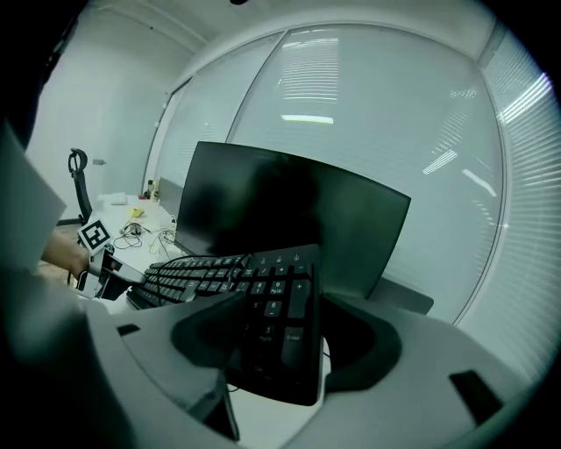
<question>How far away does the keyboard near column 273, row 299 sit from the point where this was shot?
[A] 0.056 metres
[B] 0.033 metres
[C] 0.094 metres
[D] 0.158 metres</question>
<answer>C</answer>
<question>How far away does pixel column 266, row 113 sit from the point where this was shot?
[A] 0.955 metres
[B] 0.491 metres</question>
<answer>B</answer>
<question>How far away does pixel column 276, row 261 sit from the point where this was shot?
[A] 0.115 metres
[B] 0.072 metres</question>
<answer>A</answer>
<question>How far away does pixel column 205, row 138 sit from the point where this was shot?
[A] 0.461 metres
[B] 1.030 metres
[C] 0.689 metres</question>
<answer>C</answer>
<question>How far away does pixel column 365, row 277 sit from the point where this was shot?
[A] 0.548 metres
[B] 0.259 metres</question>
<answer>B</answer>
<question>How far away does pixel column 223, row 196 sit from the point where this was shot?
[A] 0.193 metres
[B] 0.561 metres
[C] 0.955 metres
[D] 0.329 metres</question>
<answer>D</answer>
